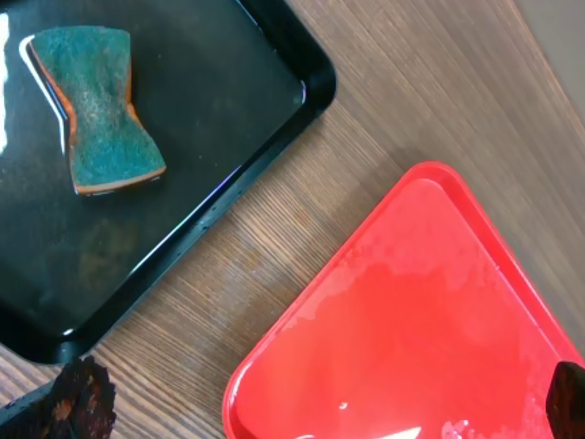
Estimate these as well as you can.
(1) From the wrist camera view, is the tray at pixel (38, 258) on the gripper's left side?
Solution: yes
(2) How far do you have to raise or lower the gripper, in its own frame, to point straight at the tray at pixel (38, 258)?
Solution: 2.4 inches down
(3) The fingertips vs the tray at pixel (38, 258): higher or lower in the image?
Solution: lower
